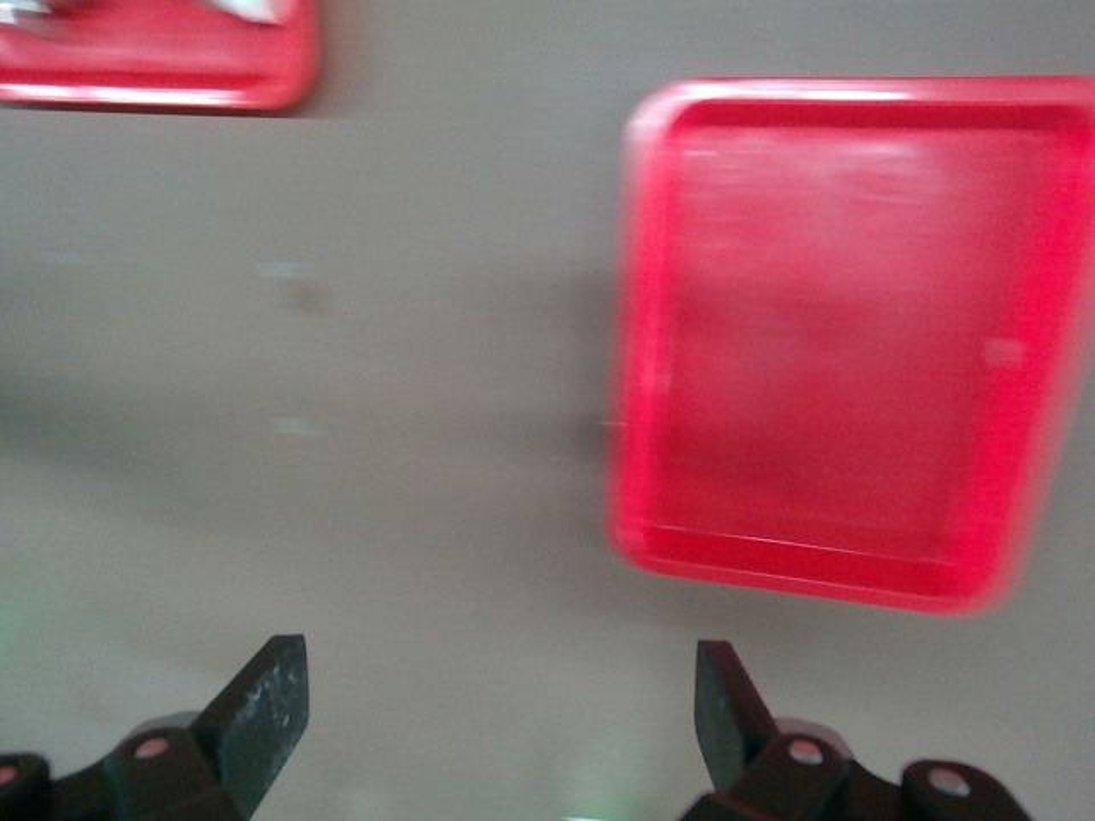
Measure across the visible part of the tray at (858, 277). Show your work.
Physical size ≈ 33.3 cm
Edge pixels: (840, 597), (865, 81)
Apparent size = √((865 − 840)² + (597 − 81)²) = 517 px
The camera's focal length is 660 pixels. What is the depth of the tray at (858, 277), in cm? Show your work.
Depth = focal length × physical size / apparent size = 660 × 33.3 / 517 = 42.5 cm
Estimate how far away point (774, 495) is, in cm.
48.3
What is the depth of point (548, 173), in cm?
44.8
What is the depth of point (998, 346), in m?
0.42
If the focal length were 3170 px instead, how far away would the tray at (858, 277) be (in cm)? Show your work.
Depth = focal length × physical size / apparent size = 3170 × 33.3 / 517 = 204.2 cm
